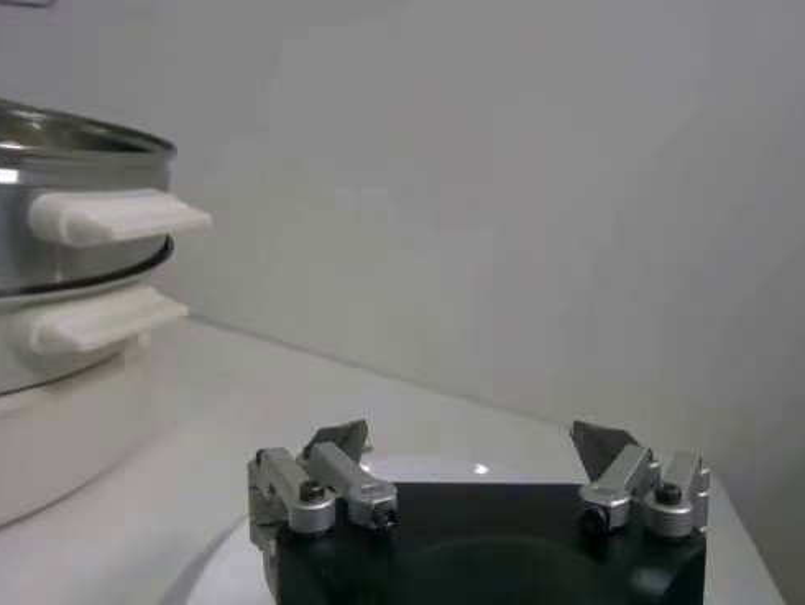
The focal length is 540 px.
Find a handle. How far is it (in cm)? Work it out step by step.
Pixel: (81, 219)
Endpoints: (28, 221), (207, 214)
Apparent size = √((207 - 28)² + (221 - 214)²) = 179 px
Real size ≈ 9.2 cm
Depth = focal length · real size / apparent size = 540 · 9.2 / 179 = 27.8 cm
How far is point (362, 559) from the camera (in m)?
0.131
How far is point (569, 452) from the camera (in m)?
0.537
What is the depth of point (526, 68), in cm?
50.9
